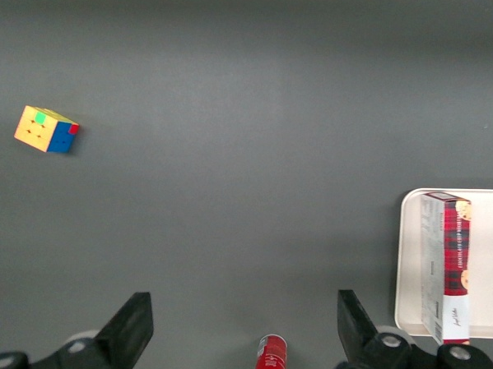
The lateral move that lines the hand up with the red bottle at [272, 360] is 2.4cm right.
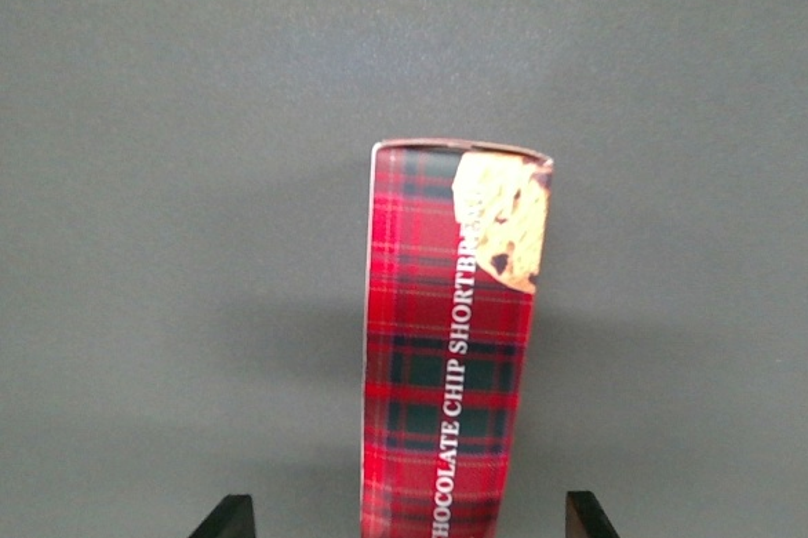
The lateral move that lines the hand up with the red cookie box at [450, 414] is 1.3cm right.
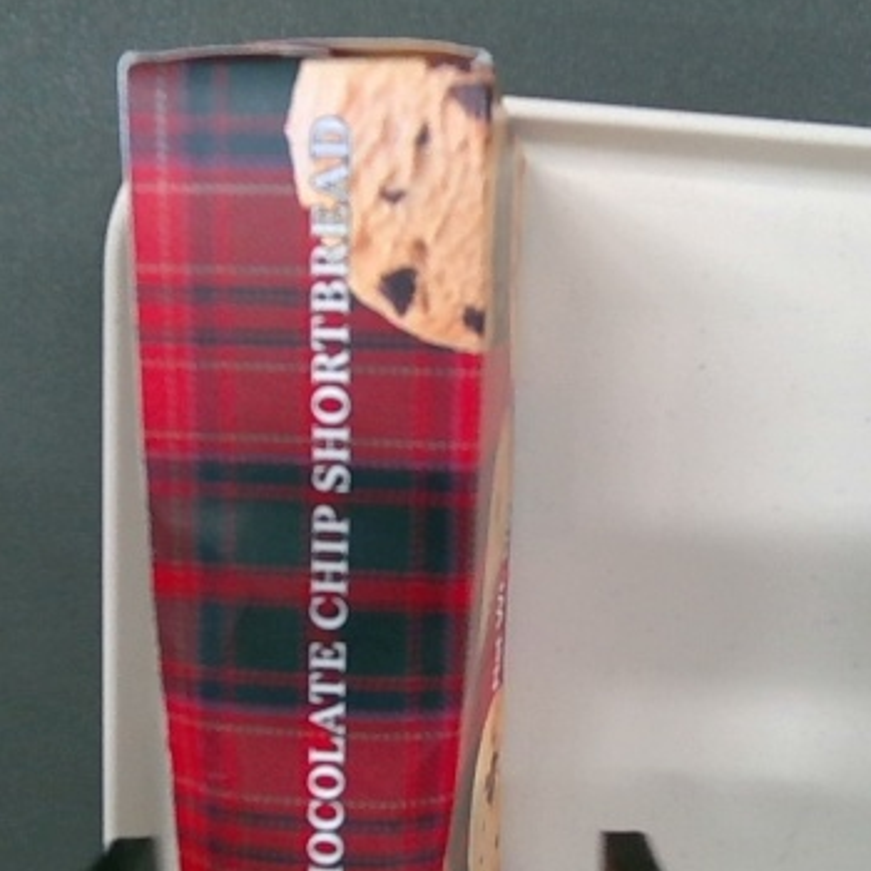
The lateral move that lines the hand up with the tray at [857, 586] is 9.7cm right.
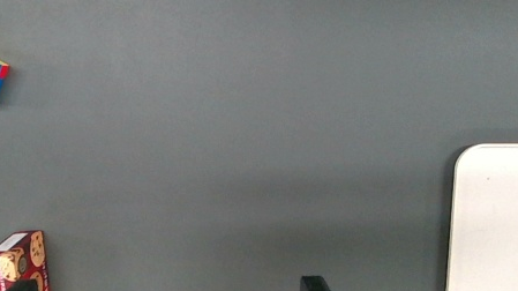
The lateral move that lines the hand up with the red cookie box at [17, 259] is 20.1cm left.
